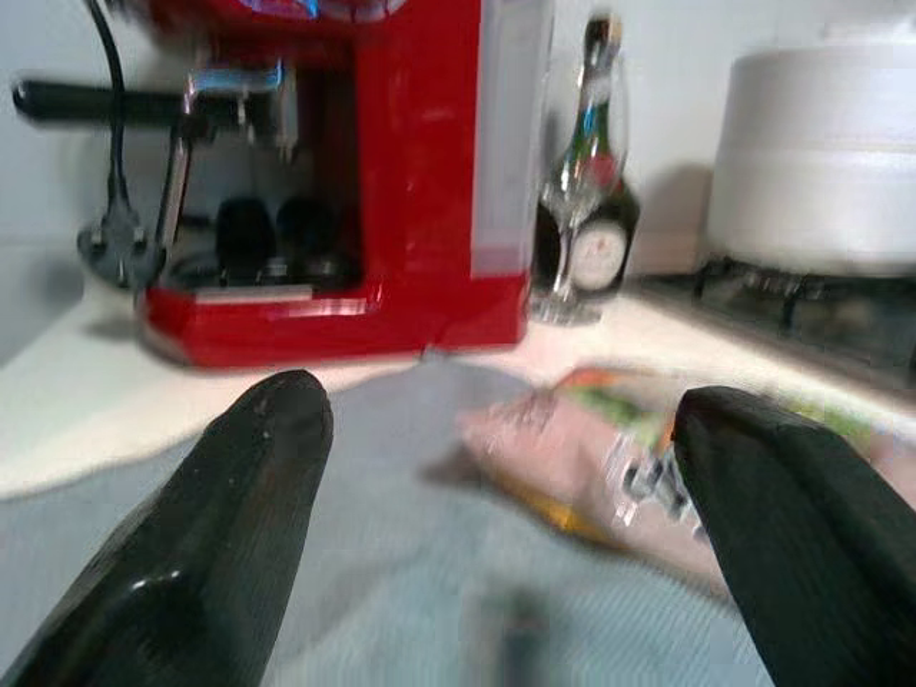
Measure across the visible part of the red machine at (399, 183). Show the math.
Real size: about 23.3 cm
Edges: (166, 183), (536, 183)
Size in pixels = 536 - 166 = 370 px
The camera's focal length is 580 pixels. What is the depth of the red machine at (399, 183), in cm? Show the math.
Depth = focal length * real size / size in pixels = 580 * 23.3 / 370 = 36.5 cm
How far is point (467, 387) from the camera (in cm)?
33.4
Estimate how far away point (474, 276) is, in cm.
38.9
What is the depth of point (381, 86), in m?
0.332
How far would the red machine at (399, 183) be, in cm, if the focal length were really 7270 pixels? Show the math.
Depth = focal length * real size / size in pixels = 7270 * 23.3 / 370 = 457.8 cm
